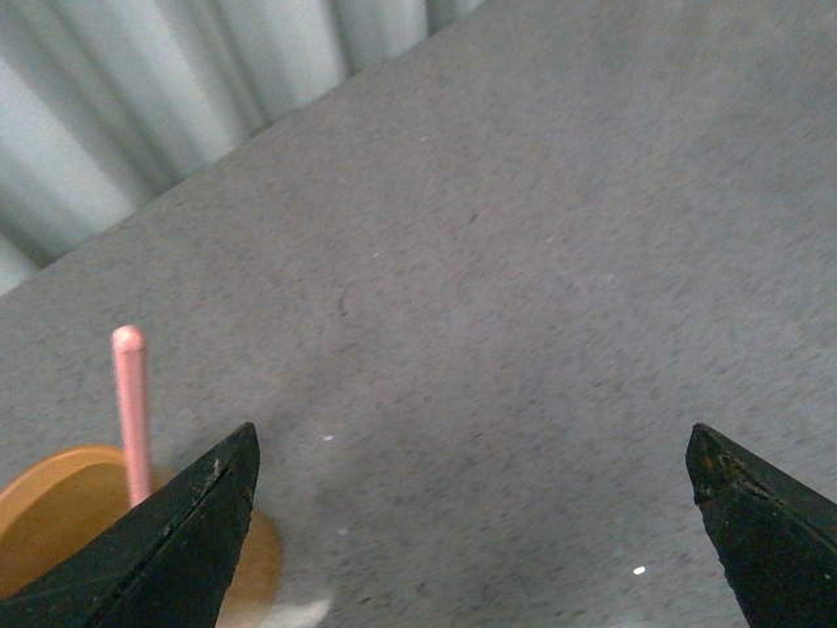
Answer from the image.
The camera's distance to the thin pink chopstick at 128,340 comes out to 0.14 m.
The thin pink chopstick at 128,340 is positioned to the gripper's left.
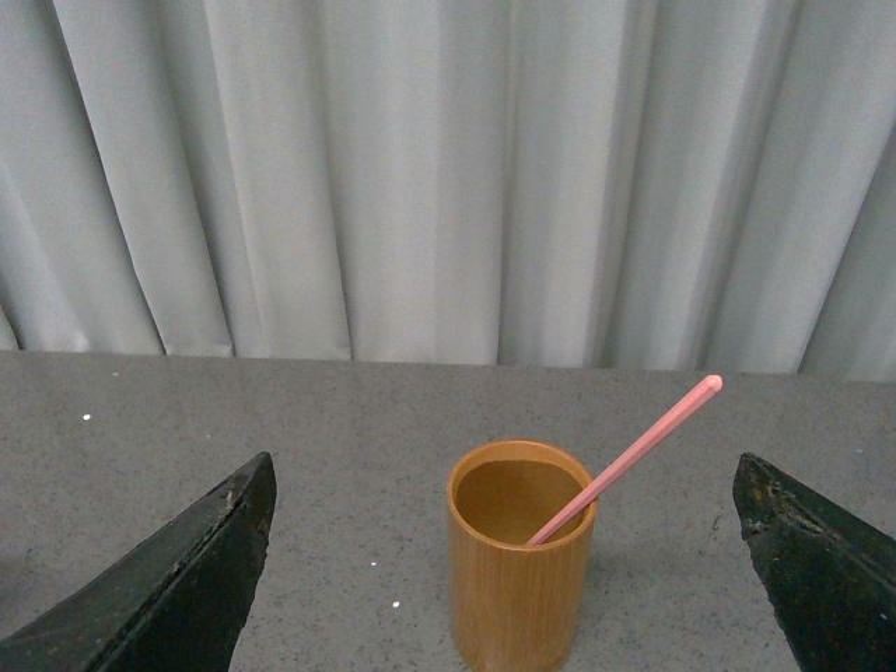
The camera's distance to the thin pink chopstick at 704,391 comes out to 0.24 m.
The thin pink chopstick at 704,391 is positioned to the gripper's right.
